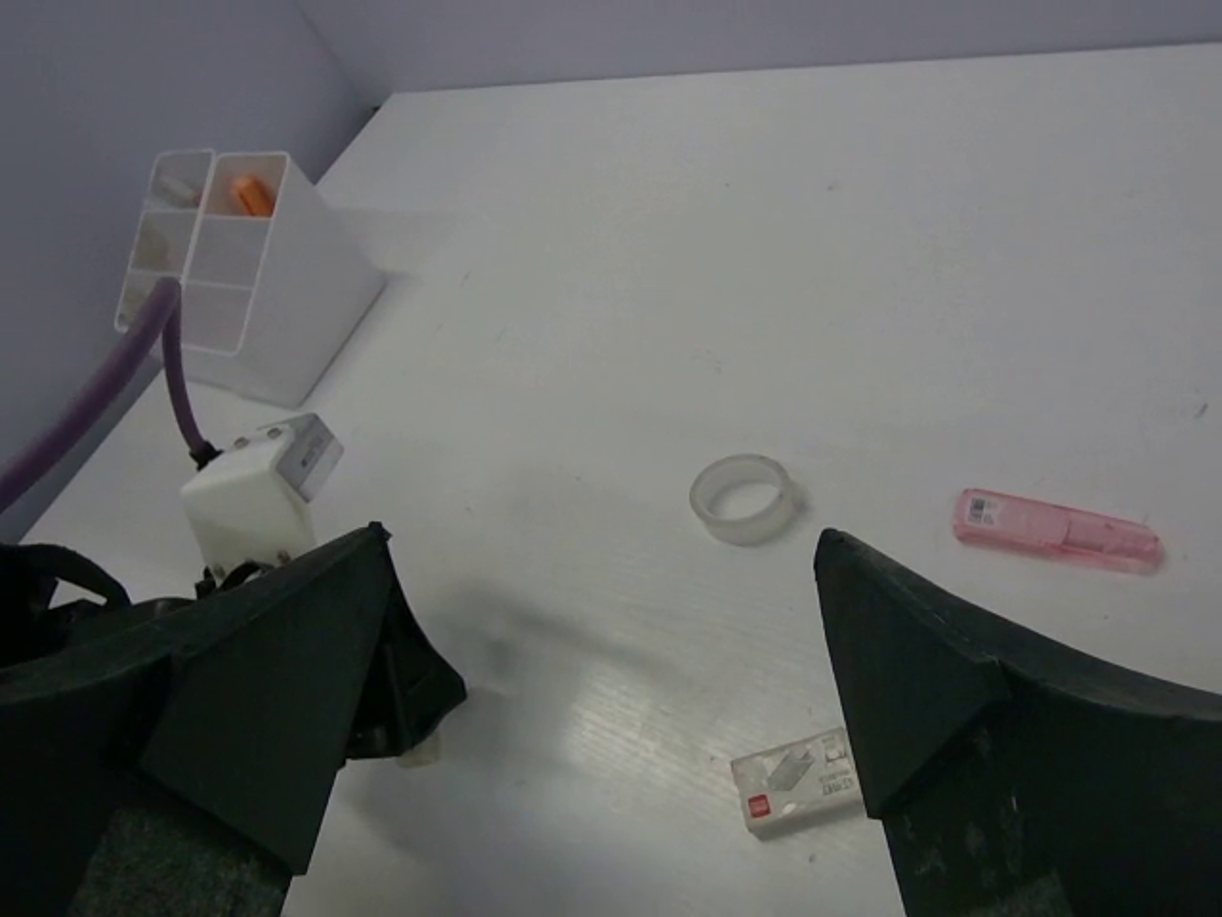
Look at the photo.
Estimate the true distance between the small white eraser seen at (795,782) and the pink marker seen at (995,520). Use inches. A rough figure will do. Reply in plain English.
The straight-line distance between the small white eraser seen at (795,782) and the pink marker seen at (995,520) is 6 in.
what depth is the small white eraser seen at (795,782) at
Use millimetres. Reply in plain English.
The distance from the camera to the small white eraser seen at (795,782) is 321 mm.
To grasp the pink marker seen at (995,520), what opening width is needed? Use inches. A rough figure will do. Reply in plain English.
Measured across, the pink marker seen at (995,520) comes to 1 in.
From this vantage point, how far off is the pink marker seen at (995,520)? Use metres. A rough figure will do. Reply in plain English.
The pink marker seen at (995,520) lies at roughly 0.35 m from the camera.
